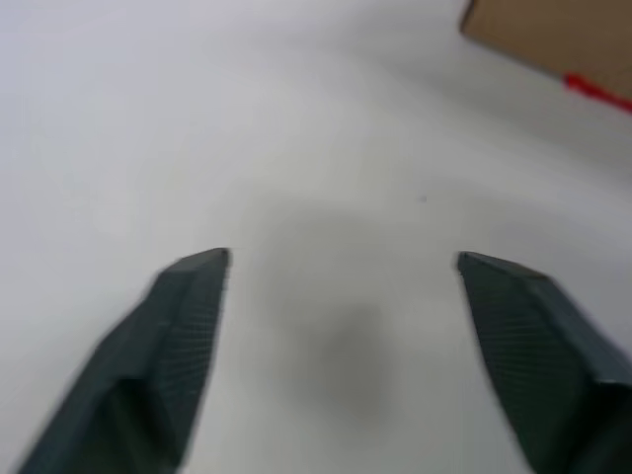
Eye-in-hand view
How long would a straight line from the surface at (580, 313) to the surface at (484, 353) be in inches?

1.0

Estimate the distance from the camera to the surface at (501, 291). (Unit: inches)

3.2

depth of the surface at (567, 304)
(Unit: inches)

2.6

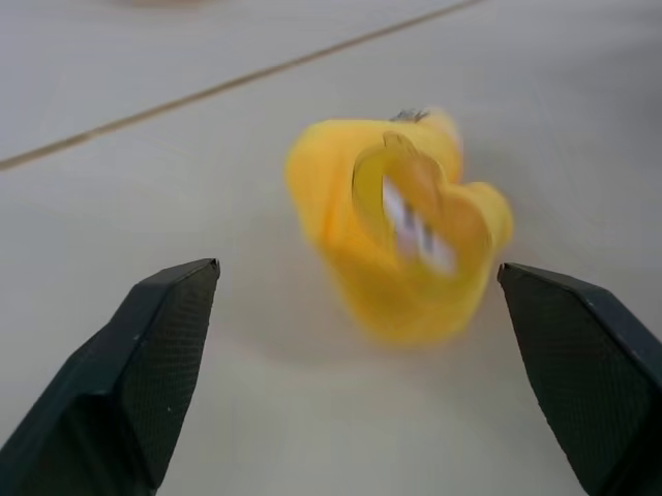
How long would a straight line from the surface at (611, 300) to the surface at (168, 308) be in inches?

3.1

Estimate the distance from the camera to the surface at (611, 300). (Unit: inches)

2.8

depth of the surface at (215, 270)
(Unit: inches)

4.1

